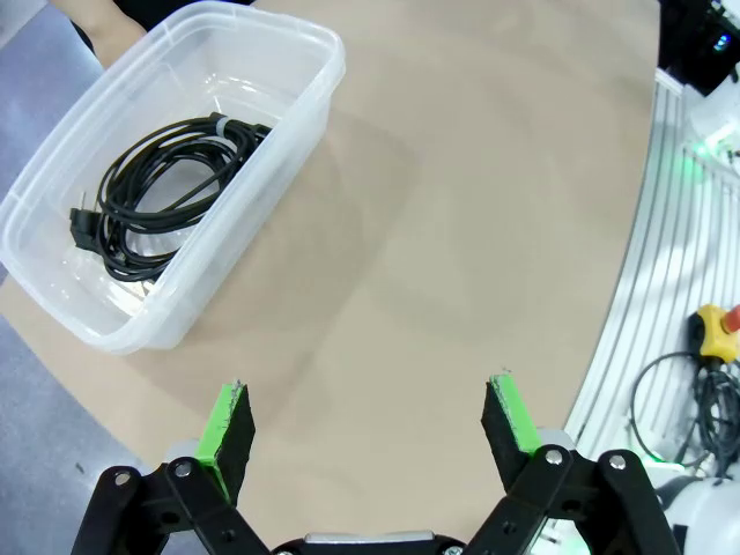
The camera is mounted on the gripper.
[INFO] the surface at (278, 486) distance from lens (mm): 323
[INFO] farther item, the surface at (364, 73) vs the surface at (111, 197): surface at (364, 73)
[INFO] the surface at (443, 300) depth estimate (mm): 383
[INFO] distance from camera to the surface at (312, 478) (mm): 328
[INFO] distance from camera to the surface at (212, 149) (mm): 365
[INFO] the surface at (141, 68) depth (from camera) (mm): 345
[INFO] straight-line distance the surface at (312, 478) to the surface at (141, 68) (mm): 428
